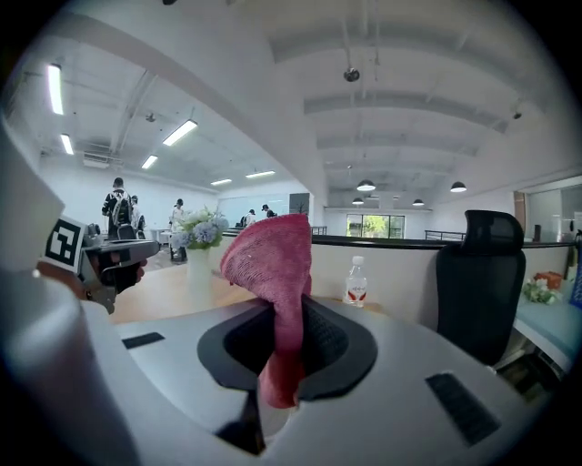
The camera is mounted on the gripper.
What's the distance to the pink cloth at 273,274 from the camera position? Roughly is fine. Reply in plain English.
The distance between the lens and the pink cloth at 273,274 is 9 cm.
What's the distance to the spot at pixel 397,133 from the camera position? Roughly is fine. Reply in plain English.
The distance between the lens and the spot at pixel 397,133 is 252 cm.
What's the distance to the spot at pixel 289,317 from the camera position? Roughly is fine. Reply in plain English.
The distance between the lens and the spot at pixel 289,317 is 9 cm.
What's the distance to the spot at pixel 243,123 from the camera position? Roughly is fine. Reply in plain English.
The distance between the lens and the spot at pixel 243,123 is 122 cm.
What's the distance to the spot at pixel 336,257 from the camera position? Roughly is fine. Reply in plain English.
The distance between the lens and the spot at pixel 336,257 is 53 cm.
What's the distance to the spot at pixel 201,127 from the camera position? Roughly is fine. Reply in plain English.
The distance between the lens and the spot at pixel 201,127 is 252 cm.
